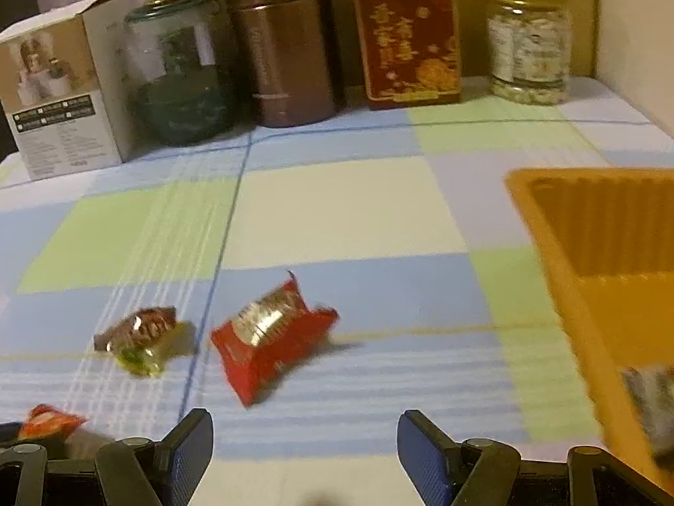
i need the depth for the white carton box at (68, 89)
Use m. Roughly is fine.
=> Approximately 0.45 m
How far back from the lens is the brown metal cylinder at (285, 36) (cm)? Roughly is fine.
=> Approximately 45 cm
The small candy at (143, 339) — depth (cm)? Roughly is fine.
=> Approximately 28 cm
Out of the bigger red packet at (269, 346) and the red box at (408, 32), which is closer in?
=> The bigger red packet
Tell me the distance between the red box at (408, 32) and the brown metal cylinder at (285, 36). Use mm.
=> Approximately 127 mm
